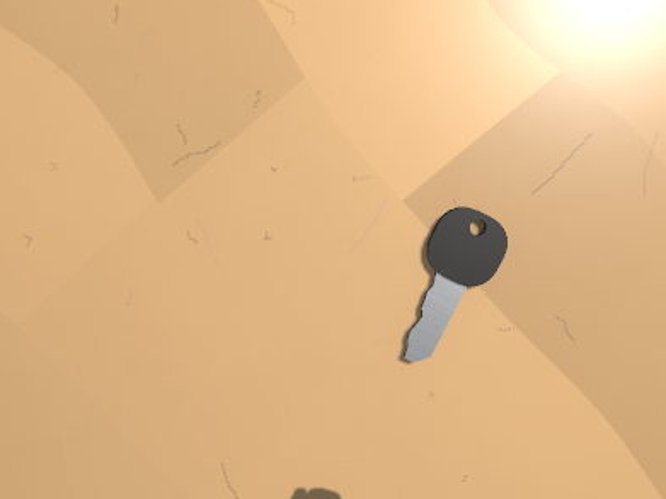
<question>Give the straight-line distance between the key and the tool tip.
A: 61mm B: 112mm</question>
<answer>B</answer>
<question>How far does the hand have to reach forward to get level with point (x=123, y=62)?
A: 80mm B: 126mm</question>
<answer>B</answer>
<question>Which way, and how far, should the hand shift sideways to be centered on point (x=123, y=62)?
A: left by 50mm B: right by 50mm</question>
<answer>A</answer>
